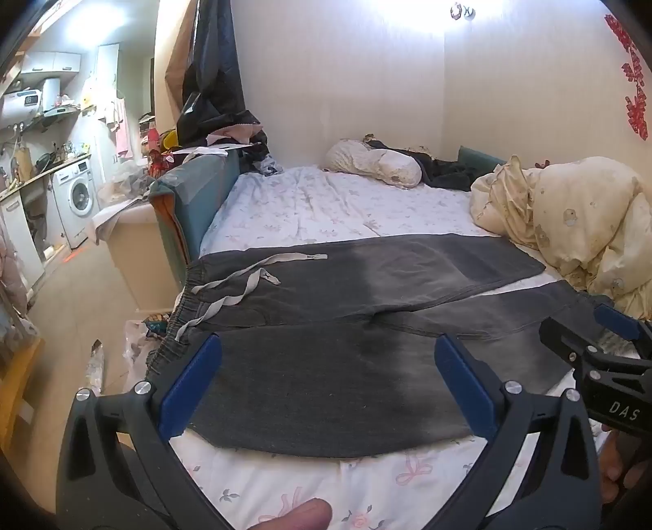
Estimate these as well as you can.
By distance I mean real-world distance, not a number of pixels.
<question>Distance of the point at (x=391, y=396) relative to the point at (x=312, y=73)?</question>
<answer>167.9 cm.</answer>
<question>Could you check if the point at (x=465, y=262) is closer to the camera than 89 cm? (yes/no)</question>
<answer>Yes.</answer>
<question>I'd like the distance from the camera to the point at (x=312, y=73).</question>
<answer>125.0 cm.</answer>
<question>The point at (x=395, y=382): more than 50 cm from the lens or not? (yes/no)</question>
<answer>No.</answer>
<question>Identify the one closer to the camera: the point at (x=391, y=396) or the point at (x=435, y=229).</question>
<answer>The point at (x=391, y=396).</answer>
<question>Guess how far the point at (x=452, y=74) is from the lens.</question>
<answer>123.0 cm.</answer>
<question>I need the actual distance from the point at (x=283, y=151) to the point at (x=435, y=229), not the on-screen one.</question>
<answer>114.6 cm.</answer>
<question>What's the range from the camera to the point at (x=283, y=151)?</question>
<answer>147.8 cm.</answer>
